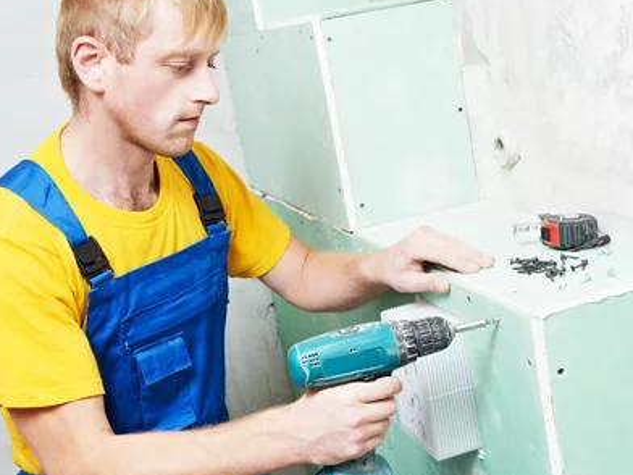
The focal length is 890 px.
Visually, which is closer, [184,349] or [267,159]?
[184,349]

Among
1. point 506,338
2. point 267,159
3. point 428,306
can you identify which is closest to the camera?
point 506,338

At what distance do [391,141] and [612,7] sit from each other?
0.51 m

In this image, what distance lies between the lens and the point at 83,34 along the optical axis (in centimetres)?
131

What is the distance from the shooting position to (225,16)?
1.33m

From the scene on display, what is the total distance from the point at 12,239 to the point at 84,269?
0.38 ft

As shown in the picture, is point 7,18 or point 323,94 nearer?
point 323,94

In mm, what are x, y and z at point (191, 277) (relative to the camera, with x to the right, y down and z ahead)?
(-200, 63, 1438)

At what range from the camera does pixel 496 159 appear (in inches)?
59.3

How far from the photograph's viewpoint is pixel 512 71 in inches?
54.7

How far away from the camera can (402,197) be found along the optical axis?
1.58 m

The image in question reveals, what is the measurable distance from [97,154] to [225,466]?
519 mm

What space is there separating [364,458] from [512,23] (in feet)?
2.24

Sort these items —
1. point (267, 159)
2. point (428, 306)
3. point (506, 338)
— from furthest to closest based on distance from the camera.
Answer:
point (267, 159) > point (428, 306) > point (506, 338)

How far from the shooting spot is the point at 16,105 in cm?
211

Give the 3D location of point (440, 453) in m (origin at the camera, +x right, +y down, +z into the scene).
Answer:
(0.17, 0.30, 1.26)

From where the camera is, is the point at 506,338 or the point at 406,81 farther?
the point at 406,81

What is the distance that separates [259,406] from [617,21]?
1640 millimetres

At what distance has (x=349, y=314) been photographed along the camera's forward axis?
5.81 feet

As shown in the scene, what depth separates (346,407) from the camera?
1136 millimetres

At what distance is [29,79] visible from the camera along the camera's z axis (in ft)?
6.91

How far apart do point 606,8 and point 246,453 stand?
739mm

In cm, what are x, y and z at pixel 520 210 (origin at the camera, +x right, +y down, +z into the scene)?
(34, -4, 147)
